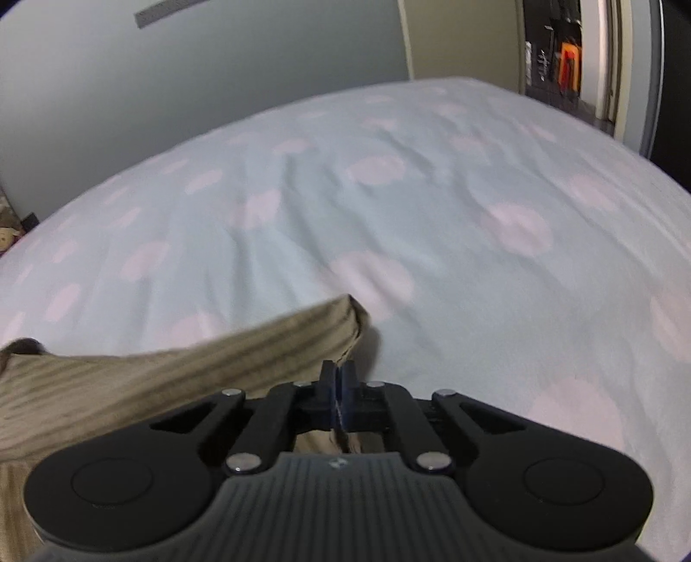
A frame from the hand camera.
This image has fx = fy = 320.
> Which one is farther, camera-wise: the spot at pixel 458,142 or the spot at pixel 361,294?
the spot at pixel 458,142
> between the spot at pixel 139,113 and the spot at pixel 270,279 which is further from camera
the spot at pixel 139,113
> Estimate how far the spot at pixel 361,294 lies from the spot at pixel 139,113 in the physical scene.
~1469 mm
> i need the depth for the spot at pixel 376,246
~270 mm
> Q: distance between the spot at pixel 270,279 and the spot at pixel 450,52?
~1405 mm
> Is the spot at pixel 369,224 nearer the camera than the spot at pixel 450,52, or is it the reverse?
the spot at pixel 369,224
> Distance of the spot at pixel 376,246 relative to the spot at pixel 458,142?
~246 mm
